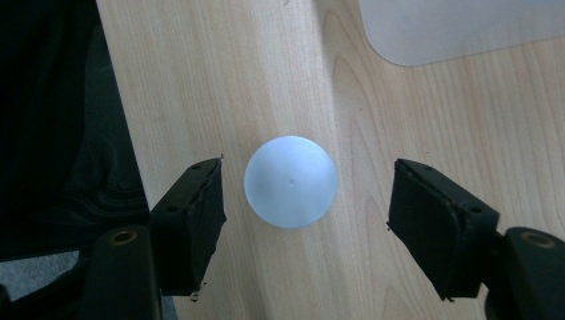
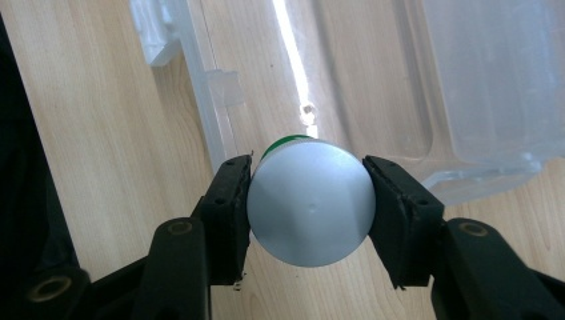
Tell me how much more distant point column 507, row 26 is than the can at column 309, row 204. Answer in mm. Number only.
176
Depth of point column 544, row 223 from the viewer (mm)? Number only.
274
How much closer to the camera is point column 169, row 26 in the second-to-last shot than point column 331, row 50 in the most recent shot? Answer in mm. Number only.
80
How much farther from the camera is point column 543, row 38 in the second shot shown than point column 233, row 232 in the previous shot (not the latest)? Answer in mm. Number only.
91
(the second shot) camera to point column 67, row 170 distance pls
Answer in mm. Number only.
239
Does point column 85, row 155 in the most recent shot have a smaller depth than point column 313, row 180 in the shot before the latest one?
No
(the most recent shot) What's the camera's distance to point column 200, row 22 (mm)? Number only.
241
